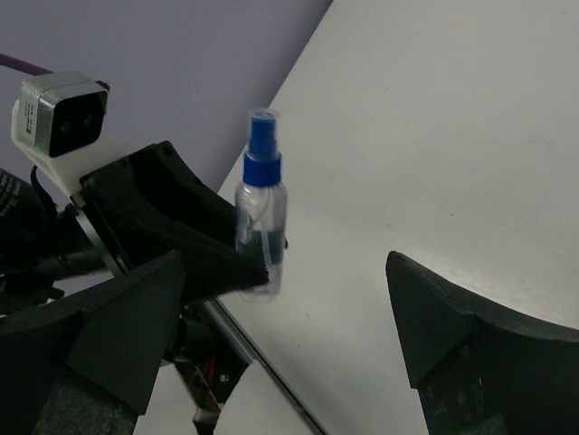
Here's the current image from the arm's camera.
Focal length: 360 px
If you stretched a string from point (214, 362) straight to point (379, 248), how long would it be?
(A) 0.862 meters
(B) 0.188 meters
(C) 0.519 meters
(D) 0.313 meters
D
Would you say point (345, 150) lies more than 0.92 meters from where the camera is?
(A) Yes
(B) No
B
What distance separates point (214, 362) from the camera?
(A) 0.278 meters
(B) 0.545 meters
B
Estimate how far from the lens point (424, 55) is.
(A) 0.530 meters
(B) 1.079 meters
A
